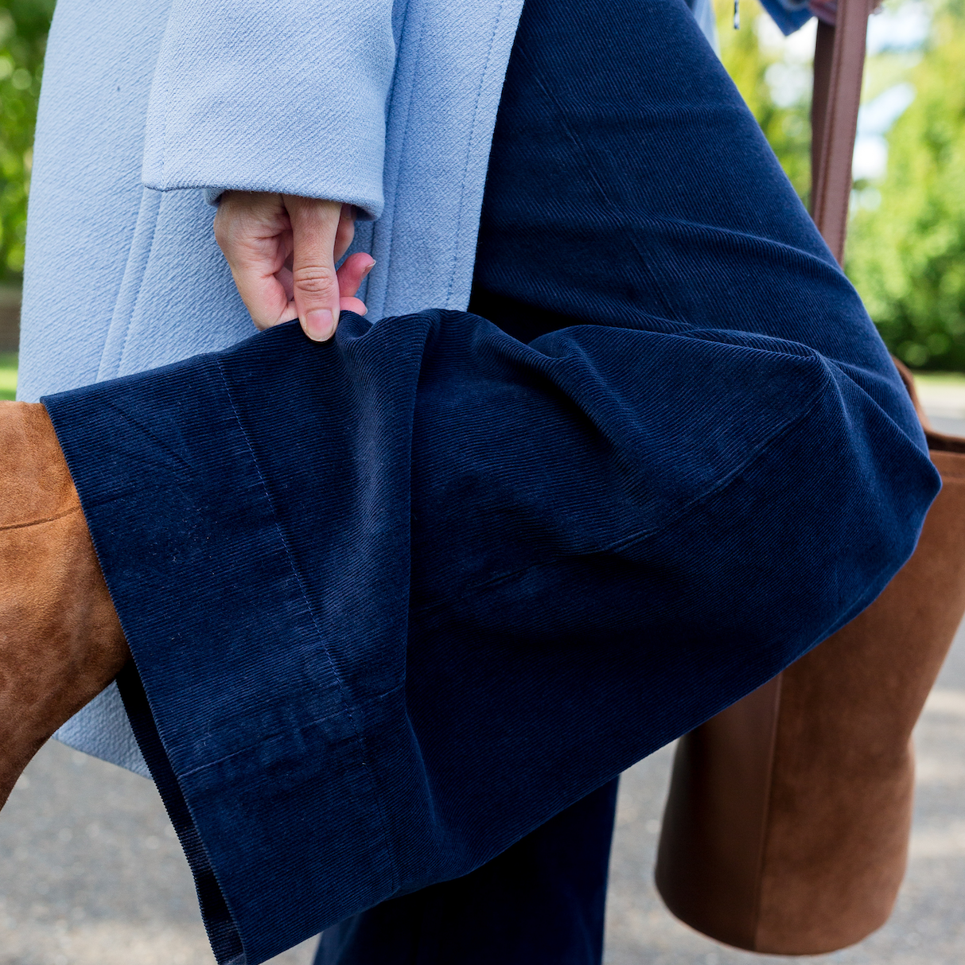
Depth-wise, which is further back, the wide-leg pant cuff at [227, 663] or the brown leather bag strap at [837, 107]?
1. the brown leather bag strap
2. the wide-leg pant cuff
1. the brown leather bag strap
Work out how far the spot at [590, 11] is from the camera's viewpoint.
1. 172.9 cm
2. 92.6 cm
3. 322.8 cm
2. 92.6 cm
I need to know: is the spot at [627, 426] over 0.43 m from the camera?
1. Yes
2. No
1. Yes
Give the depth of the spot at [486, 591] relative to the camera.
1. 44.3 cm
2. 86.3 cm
2. 86.3 cm
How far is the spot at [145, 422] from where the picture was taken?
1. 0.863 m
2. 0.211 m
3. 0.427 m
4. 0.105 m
1. 0.863 m
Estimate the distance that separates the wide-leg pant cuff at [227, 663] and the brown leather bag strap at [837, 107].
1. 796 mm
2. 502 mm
2. 502 mm
